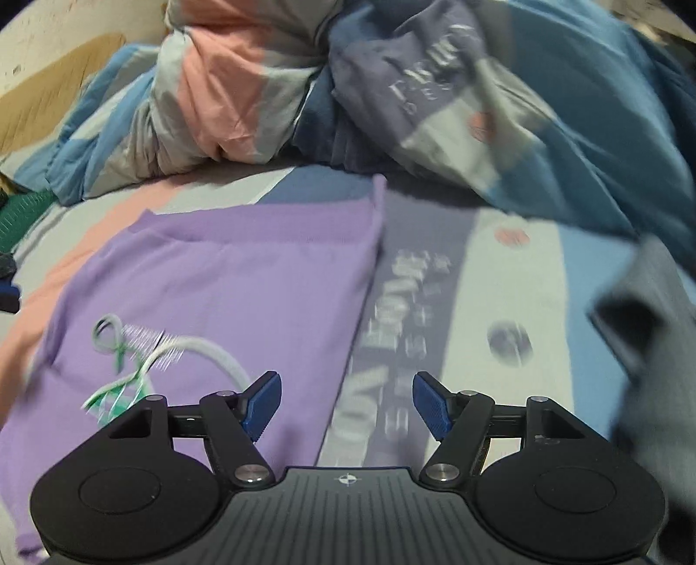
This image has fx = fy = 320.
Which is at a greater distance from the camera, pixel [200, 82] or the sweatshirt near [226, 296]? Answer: Pixel [200, 82] is the more distant one.
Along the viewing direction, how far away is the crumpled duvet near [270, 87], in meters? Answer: The depth is 0.380 meters.
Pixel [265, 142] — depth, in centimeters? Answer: I'd estimate 44.9 centimeters.
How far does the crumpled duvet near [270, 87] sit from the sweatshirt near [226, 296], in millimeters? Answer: roughly 314 millimeters
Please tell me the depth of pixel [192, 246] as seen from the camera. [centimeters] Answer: Pixel [192, 246] sits about 36.4 centimeters away.
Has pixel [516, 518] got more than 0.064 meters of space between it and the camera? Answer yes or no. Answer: No.
